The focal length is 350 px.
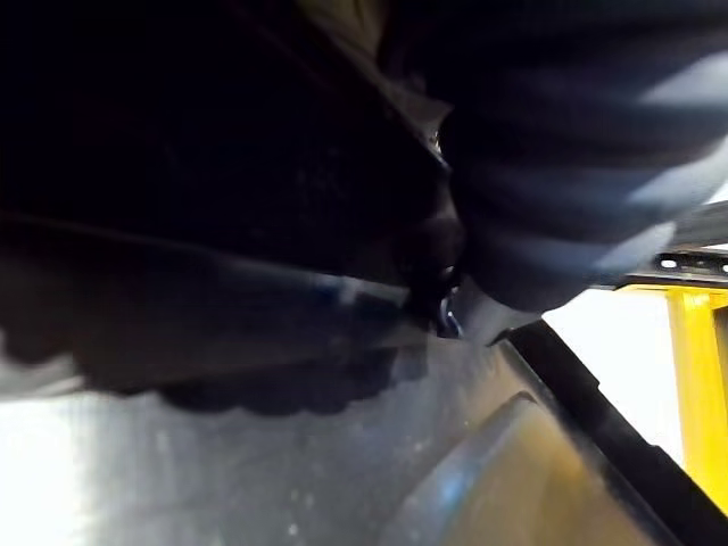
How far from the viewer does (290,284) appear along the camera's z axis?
0.305 feet

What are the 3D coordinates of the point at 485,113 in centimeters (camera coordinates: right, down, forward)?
(2.1, -3.3, 6.6)

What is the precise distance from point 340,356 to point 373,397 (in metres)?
0.017

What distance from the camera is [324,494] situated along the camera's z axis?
8.4cm

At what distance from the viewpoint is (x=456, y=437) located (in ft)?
0.388

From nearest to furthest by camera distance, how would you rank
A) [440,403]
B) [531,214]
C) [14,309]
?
[14,309] < [531,214] < [440,403]

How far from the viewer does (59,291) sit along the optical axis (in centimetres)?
6.2

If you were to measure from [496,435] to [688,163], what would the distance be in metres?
0.093

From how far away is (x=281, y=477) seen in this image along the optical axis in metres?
0.079

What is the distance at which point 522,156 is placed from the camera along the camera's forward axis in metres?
0.065

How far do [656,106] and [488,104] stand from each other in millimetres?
25

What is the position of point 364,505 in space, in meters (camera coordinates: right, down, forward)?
(-0.002, 0.053, 0.090)

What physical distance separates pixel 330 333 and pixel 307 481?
3.6 centimetres

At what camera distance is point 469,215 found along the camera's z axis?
0.091 meters

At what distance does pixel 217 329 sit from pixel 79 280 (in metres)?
0.026

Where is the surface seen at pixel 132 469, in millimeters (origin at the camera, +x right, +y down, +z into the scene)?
(-40, 30, 60)

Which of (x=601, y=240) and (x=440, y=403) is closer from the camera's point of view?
(x=601, y=240)

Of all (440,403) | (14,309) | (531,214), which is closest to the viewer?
(14,309)

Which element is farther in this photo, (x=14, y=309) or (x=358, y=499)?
(x=358, y=499)

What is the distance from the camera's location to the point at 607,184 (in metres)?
0.061

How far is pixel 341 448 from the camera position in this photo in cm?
9.2

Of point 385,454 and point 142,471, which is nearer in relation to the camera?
point 142,471
